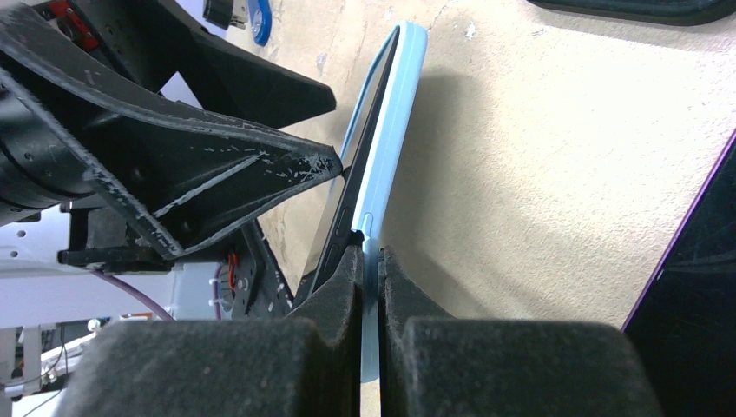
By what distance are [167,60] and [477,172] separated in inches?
6.96

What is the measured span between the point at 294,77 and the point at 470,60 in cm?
10.4

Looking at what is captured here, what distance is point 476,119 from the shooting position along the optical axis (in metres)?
0.165

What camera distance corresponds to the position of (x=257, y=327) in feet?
0.112

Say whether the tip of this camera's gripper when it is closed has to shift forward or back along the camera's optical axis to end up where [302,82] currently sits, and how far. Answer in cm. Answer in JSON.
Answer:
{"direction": "forward", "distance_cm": 7.1}

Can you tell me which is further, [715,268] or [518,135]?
[518,135]

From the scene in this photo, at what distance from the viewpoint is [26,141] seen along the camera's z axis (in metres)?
0.160

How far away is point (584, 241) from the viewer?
0.413ft

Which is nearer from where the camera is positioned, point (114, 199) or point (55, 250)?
point (114, 199)

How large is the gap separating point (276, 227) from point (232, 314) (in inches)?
5.91

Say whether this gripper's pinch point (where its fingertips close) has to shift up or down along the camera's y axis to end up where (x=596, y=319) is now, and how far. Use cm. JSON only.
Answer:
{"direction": "down", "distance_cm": 1.9}

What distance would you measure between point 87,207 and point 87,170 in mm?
252

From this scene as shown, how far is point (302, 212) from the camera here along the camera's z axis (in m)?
0.310

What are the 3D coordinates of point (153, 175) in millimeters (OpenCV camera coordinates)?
(-91, -16, 153)

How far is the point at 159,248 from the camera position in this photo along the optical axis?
0.525 feet

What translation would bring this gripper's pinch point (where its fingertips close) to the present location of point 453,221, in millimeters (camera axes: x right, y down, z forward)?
(38, -12, 25)

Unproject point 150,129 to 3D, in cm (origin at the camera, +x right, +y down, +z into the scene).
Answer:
(-8.5, -3.3, 14.2)

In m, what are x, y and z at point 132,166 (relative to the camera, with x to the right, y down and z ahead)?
(-0.096, -0.019, 0.147)

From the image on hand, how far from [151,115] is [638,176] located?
0.163 m

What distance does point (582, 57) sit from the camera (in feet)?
0.419

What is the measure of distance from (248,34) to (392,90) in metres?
0.383

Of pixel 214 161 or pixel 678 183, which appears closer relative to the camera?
pixel 678 183

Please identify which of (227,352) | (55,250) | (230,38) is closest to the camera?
(227,352)

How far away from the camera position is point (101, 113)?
134 millimetres

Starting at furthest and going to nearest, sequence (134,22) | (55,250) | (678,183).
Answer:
(55,250) > (134,22) > (678,183)

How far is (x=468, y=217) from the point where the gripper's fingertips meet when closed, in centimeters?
4.8

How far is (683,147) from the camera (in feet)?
0.342
